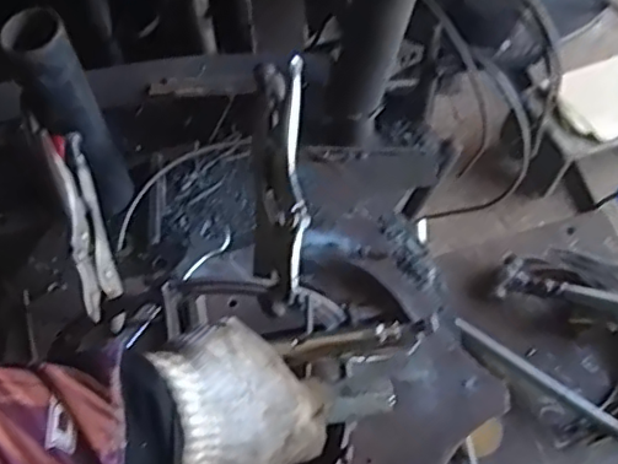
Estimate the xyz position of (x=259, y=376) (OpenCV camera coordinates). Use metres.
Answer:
(-0.027, 0.079, 0.367)

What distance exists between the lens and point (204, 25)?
0.777m

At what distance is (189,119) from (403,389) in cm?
40.4

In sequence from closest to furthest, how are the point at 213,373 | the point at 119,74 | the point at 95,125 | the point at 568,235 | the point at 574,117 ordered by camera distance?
1. the point at 213,373
2. the point at 95,125
3. the point at 119,74
4. the point at 568,235
5. the point at 574,117

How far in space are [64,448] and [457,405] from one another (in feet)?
1.112

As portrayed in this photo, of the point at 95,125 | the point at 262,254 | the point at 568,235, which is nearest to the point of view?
the point at 262,254

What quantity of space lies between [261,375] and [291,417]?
0.100 feet

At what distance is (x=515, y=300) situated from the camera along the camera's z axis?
928 mm

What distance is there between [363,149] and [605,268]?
1.314 ft

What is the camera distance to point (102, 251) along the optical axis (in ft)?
1.720

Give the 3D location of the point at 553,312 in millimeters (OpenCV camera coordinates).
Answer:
(304, 108, 919)

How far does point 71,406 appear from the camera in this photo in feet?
1.004

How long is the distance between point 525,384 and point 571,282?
0.468ft

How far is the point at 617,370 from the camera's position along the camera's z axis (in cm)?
87.7

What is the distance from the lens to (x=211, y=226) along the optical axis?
0.677 m

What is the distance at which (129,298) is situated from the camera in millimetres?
495

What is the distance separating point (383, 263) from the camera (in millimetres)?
632

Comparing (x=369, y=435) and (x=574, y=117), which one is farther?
(x=574, y=117)

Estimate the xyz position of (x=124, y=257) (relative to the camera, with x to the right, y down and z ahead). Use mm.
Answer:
(-184, 26, 669)

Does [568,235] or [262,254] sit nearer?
[262,254]

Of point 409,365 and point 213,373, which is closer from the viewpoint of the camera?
point 213,373

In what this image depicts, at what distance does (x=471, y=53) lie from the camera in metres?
0.707

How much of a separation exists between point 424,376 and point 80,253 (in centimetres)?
28.8
